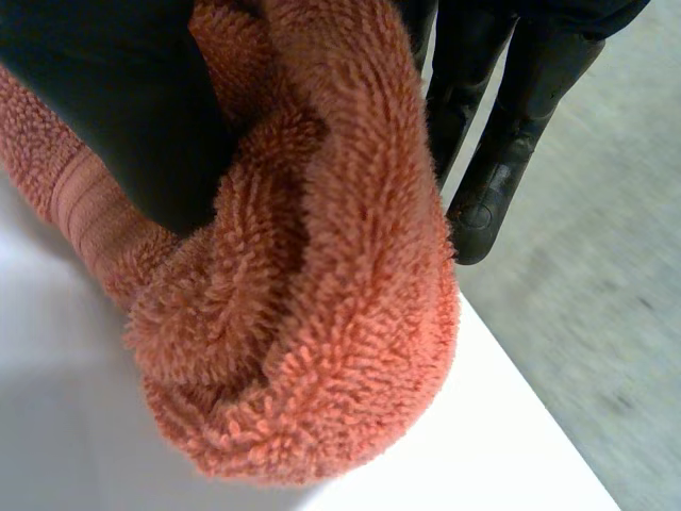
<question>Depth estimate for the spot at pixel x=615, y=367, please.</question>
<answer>0.494 m.</answer>
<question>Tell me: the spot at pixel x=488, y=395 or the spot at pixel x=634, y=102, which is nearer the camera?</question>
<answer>The spot at pixel x=488, y=395.</answer>
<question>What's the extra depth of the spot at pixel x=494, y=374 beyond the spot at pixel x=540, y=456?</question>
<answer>0.071 m.</answer>
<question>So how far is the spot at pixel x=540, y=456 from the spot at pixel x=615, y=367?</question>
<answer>0.203 m.</answer>
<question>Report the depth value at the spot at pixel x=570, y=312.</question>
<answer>0.529 m.</answer>
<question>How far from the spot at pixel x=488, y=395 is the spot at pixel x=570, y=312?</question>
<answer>0.232 m.</answer>
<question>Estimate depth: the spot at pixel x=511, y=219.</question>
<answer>0.589 m.</answer>
